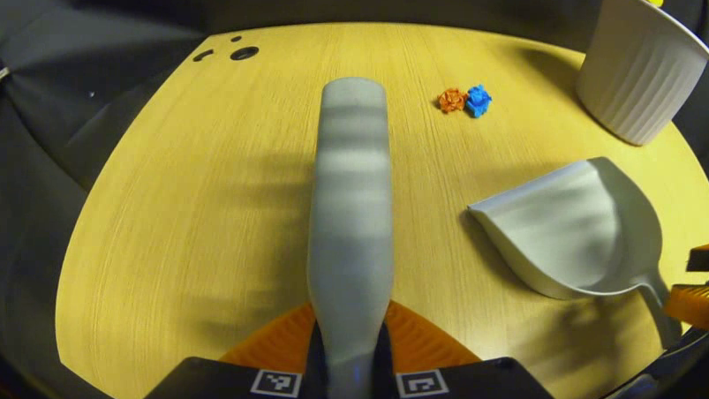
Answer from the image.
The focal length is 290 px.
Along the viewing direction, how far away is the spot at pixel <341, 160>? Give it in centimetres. 12.5 centimetres
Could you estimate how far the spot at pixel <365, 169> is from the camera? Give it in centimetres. 12.5 centimetres
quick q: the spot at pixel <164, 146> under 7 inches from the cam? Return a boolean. False
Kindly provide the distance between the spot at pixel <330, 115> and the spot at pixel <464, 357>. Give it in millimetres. 136 millimetres
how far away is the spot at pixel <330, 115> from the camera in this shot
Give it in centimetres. 13.4 centimetres
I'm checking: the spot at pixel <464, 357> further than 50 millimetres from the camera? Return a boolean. True
